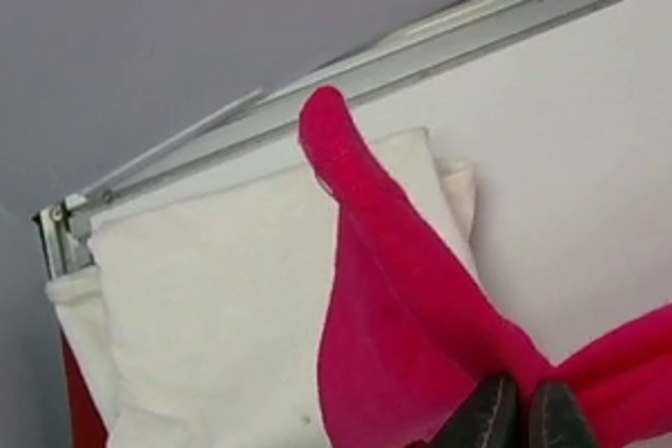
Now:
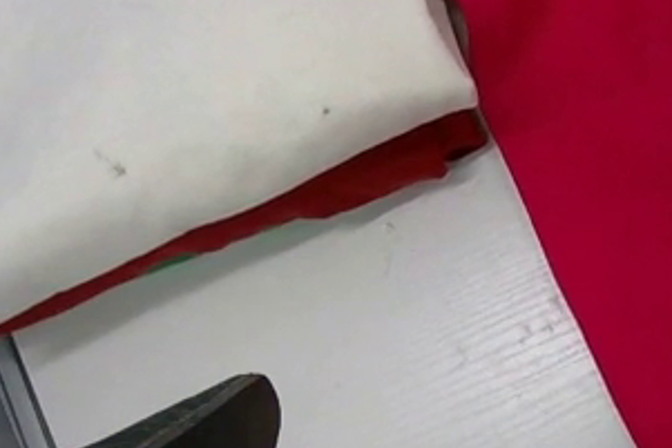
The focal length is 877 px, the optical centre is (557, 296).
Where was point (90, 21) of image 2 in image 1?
[298, 331]
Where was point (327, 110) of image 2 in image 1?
hidden
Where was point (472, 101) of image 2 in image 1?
hidden
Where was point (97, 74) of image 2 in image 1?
[300, 362]
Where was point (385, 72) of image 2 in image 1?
hidden
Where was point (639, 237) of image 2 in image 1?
out of view
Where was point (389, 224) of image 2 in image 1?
out of view
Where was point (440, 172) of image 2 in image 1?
hidden
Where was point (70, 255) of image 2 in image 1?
out of view
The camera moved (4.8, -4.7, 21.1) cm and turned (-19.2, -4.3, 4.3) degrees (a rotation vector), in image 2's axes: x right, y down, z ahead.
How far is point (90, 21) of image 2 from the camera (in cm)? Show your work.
Match in image 1: (298, 331)
Lens distortion: small
With the camera's turn undone = (298, 331) rotated by (19.2, 4.3, -4.3) degrees = (352, 50)
Parallax in x = 352 - 90 = 262 px
Pixels from centre = 352 - 557 = -205 px
Depth = (focal length * move right - pixels from centre * move ahead) / parallax = (877 * 4.8 - (-205) * 21.1) / 262 = (4209.6 - (-4325.5)) / 262 = 8535.1 / 262 = 32.6 cm
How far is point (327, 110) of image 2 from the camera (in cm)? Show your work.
Match in image 1: hidden, so can't triangulate
Depth ≈ 30.8 cm
